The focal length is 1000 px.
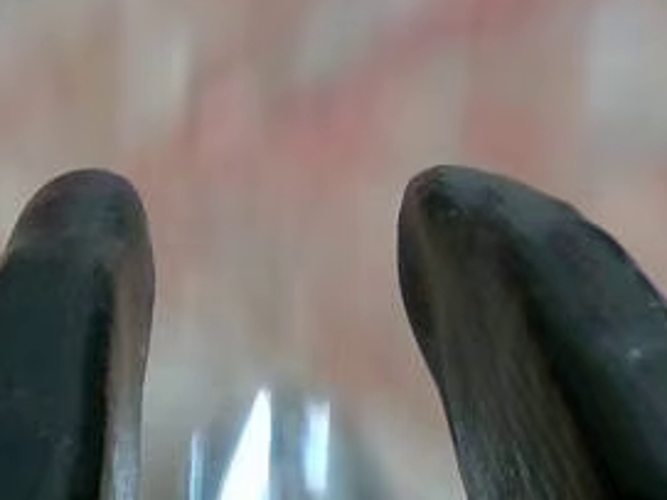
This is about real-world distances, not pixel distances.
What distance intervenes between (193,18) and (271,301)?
0.150 metres

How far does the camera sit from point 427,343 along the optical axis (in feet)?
0.340

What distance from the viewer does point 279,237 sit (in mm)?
261

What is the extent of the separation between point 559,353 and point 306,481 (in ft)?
0.458

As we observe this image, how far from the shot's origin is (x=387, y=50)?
335 mm

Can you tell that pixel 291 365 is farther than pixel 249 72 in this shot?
No

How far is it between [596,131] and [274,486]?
154mm

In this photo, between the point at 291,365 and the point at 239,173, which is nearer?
the point at 291,365

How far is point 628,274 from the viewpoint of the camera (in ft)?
0.253

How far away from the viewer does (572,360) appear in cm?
6.9

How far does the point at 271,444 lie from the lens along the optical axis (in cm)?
20.8

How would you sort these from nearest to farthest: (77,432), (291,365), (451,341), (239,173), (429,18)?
1. (77,432)
2. (451,341)
3. (291,365)
4. (239,173)
5. (429,18)

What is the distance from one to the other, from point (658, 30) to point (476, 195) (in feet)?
0.915

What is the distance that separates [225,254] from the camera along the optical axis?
0.255 meters

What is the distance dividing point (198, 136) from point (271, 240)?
5.3 centimetres

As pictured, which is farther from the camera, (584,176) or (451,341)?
(584,176)

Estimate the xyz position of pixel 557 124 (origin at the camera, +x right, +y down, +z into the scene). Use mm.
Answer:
(64, -37, 302)

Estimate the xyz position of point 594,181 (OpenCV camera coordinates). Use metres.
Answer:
(0.069, -0.019, 0.282)

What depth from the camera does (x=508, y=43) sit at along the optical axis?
1.109 ft

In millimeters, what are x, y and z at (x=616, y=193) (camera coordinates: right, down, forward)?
(73, -16, 278)

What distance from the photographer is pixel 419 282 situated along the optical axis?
0.103 m

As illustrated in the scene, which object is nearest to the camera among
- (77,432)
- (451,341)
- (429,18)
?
(77,432)

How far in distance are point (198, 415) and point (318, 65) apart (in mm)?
150
